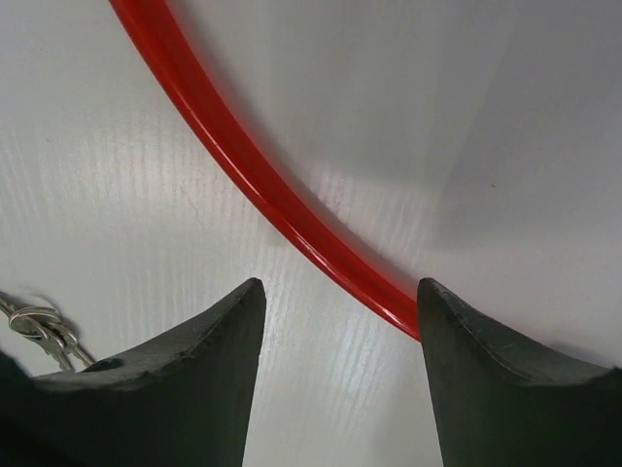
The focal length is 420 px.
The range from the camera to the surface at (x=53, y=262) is 180 mm.
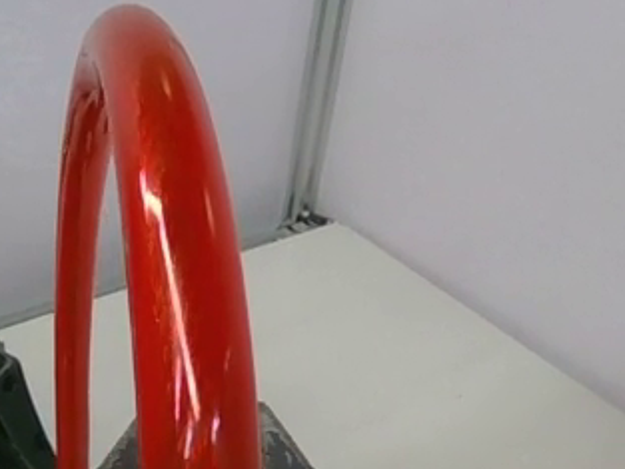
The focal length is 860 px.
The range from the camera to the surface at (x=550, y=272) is 932 mm.
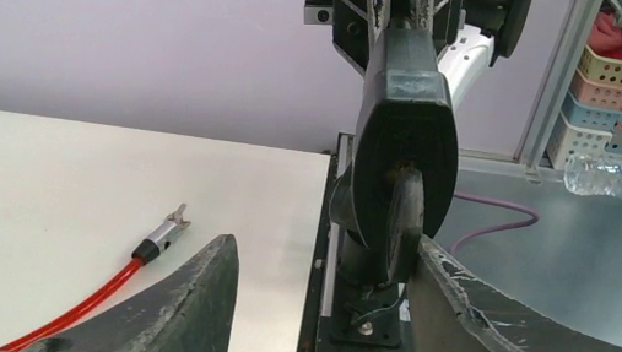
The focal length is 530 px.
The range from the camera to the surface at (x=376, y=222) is 153 mm.
